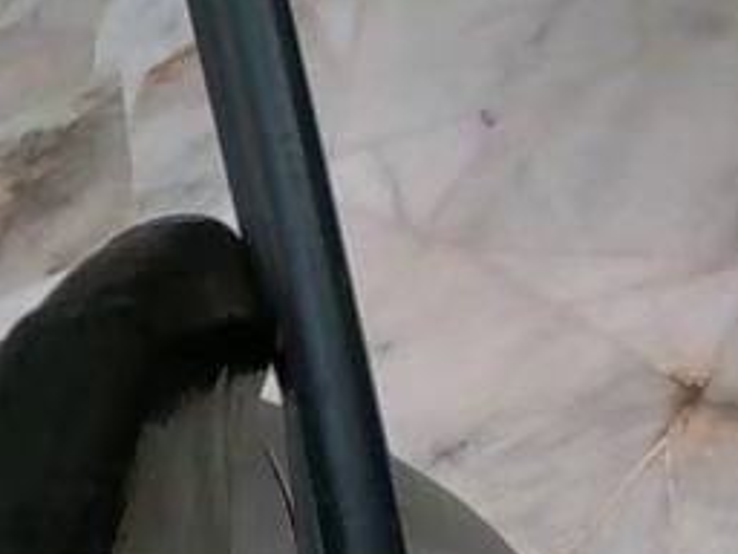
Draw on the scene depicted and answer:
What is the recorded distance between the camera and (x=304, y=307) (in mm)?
95

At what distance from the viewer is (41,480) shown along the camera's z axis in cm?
6.6

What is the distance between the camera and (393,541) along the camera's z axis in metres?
0.09

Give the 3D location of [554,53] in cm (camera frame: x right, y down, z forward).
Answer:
(21.0, -25.0, 128.2)

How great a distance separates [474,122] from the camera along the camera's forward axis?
127.9cm

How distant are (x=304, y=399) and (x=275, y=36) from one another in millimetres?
35

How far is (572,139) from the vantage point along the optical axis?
1.18m

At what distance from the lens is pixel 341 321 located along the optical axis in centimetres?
9.6

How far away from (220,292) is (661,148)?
105.7 centimetres

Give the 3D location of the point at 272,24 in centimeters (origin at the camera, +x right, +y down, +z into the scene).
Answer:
(-0.9, -2.3, 10.9)

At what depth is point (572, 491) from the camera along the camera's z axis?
90.7 centimetres

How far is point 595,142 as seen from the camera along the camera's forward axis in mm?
1154

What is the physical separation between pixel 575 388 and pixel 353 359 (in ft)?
2.94

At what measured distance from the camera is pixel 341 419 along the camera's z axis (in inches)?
3.69

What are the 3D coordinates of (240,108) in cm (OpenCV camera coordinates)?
(-1.1, -1.5, 10.3)
